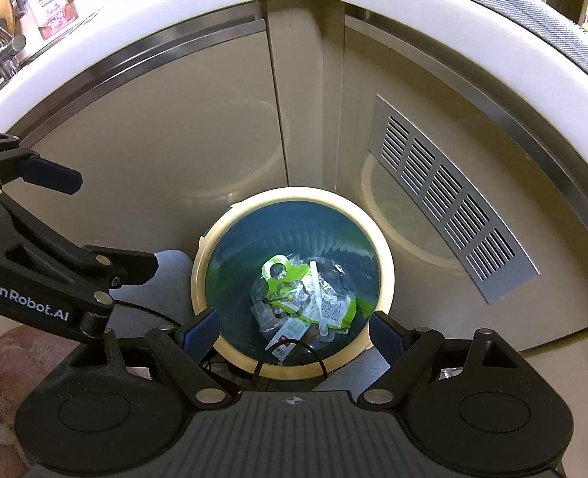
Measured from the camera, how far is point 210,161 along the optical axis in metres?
0.412

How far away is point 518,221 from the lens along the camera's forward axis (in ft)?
0.644

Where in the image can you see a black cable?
(315, 354)

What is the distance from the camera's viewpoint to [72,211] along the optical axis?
32.6 cm

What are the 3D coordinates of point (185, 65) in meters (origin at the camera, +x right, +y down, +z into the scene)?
(-0.124, -0.201, 0.267)

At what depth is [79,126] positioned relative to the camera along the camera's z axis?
0.810 feet

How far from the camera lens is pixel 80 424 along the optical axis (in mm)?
36

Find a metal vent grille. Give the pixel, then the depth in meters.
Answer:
(450, 213), 0.291 meters

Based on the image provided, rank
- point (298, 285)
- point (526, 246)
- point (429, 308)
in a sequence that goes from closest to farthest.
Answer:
1. point (526, 246)
2. point (429, 308)
3. point (298, 285)

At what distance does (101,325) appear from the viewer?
0.082 m

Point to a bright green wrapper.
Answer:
[298,289]

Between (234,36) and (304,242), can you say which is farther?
(304,242)

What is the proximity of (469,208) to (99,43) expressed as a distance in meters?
0.384

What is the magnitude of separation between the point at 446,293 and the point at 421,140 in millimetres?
214

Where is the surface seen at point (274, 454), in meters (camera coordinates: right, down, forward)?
(-0.003, 0.037, 0.039)

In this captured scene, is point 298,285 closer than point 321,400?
No

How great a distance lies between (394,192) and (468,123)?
18.4 centimetres

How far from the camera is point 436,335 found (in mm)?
86

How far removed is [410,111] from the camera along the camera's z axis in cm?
27.8

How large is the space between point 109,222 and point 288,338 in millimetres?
372
